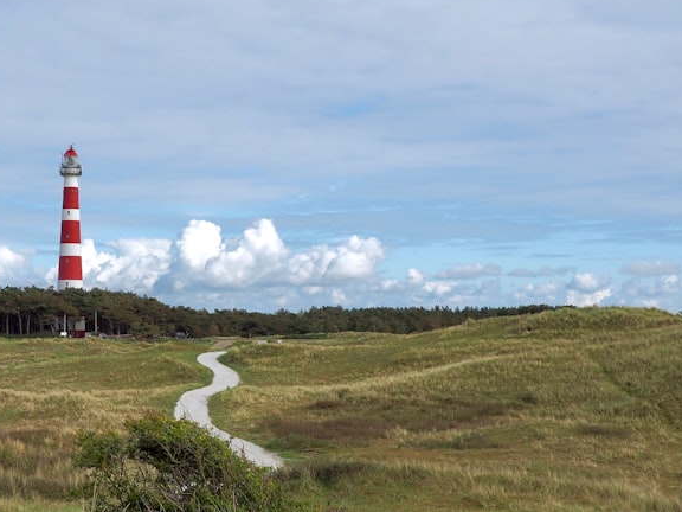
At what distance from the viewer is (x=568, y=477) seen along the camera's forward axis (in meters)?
22.0

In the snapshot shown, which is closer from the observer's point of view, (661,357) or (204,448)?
(204,448)

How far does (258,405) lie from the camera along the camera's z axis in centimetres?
3869

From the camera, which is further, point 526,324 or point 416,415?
point 526,324

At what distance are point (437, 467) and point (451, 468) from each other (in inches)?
18.6

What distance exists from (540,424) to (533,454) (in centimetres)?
595

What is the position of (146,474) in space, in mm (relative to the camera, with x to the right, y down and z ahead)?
(-1754, 1974, 8526)

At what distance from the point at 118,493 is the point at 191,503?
0.67m

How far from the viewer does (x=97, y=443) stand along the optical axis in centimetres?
847

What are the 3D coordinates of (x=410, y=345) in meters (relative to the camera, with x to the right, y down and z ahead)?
(4.60, 6.02, 65.09)

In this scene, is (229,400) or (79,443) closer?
(79,443)

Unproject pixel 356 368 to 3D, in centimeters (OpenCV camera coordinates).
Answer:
(95, 682, 5875)

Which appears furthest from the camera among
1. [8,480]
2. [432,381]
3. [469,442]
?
[432,381]

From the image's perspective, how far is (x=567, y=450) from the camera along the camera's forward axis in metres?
27.8

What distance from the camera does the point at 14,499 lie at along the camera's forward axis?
14769mm

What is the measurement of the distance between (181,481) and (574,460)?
19337 mm

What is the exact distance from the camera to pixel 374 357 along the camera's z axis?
203 feet

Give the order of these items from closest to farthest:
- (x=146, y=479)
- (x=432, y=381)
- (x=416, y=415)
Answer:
(x=146, y=479), (x=416, y=415), (x=432, y=381)

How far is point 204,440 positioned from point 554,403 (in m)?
30.9

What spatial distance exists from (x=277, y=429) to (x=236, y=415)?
4408 mm

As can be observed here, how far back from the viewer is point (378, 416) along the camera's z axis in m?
36.3

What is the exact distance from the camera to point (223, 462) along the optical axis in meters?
8.56

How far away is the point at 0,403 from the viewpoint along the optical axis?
36.8m
